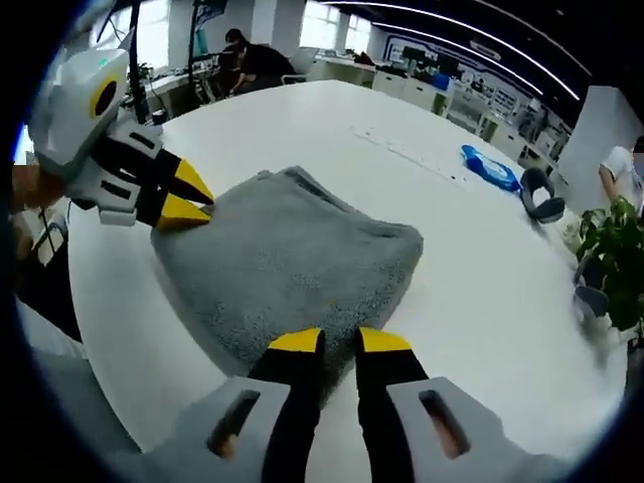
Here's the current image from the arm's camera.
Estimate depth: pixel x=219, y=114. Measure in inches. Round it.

Its depth is about 17 inches.

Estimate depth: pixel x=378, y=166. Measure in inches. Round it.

Its depth is about 13 inches.

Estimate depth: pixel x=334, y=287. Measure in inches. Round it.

Its depth is about 5 inches.

